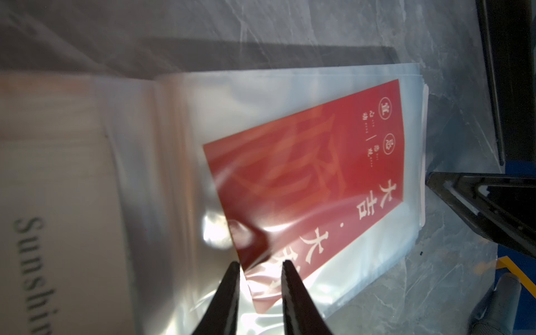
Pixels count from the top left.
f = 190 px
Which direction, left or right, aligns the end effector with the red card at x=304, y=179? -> right
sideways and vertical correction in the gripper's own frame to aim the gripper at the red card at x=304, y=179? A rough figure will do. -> right: 0.02 m, up: 0.03 m
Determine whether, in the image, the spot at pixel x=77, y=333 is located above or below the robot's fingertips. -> below
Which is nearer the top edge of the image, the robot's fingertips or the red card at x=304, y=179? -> the red card at x=304, y=179
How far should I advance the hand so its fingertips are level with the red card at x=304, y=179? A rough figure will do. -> ~0.03 m
